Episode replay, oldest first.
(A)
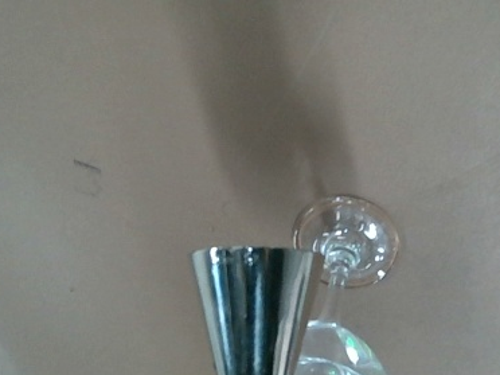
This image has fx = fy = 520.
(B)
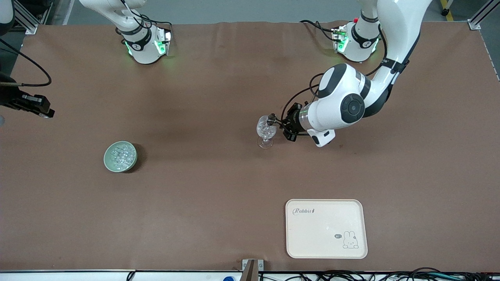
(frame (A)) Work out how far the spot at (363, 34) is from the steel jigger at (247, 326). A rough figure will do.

roughly 0.19m

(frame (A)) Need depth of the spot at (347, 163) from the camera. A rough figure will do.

roughly 0.31m

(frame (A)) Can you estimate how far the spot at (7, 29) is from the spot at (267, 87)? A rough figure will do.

roughly 0.16m

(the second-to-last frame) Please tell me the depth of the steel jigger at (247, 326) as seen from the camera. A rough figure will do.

roughly 0.14m

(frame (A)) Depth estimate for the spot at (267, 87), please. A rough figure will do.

roughly 0.30m

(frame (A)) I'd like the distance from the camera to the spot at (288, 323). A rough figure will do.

roughly 0.14m

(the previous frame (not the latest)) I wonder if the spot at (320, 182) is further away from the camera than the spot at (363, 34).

yes

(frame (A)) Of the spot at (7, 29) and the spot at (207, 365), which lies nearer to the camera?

the spot at (7, 29)

